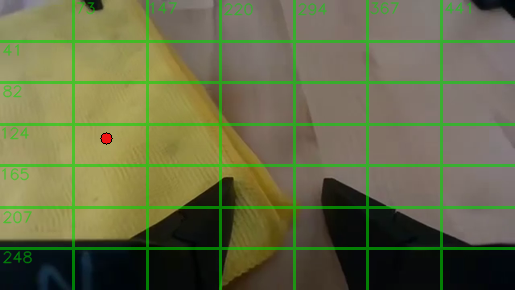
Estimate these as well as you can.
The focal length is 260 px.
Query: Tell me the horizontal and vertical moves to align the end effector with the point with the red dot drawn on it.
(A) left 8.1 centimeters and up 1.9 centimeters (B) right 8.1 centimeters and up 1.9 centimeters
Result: (A) left 8.1 centimeters and up 1.9 centimeters
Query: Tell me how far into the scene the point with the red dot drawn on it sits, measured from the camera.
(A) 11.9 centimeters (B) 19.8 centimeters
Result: (A) 11.9 centimeters
